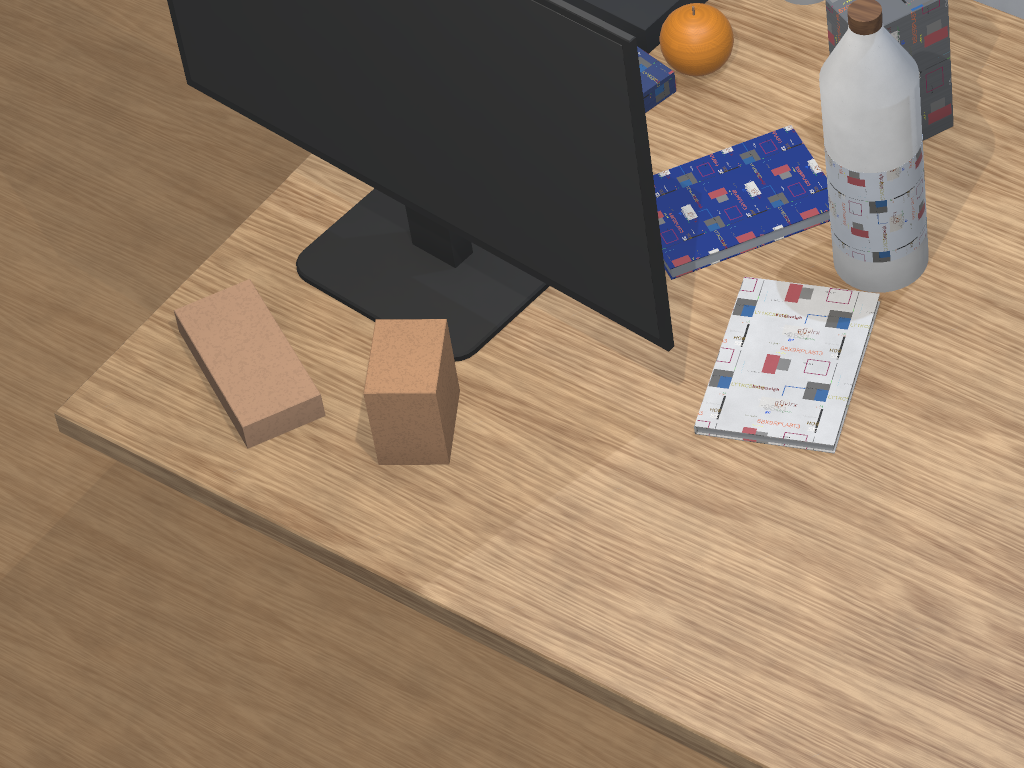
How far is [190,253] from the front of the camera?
4.895 m

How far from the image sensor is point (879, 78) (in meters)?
3.437

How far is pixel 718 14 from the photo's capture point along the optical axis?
3.806 meters

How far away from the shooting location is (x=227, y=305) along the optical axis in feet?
12.004

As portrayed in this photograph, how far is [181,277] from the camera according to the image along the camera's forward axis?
15.972 feet

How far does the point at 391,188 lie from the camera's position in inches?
143.76

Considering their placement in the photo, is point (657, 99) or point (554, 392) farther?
point (657, 99)

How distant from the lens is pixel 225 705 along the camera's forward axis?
440.6 centimetres

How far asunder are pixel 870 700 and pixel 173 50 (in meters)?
2.112

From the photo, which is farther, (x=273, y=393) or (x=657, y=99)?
(x=657, y=99)

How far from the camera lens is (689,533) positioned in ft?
11.316

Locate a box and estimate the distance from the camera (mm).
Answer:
(249, 363), 3606 mm

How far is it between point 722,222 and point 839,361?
0.685 feet

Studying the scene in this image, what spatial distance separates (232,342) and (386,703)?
2.823 feet

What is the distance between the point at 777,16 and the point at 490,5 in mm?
623

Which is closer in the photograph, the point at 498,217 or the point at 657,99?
the point at 498,217

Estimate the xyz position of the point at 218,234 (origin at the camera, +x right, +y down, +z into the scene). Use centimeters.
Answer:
(-36.6, -18.7, 491.2)

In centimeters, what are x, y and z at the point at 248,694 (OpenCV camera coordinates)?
(-29.6, 34.8, 441.3)
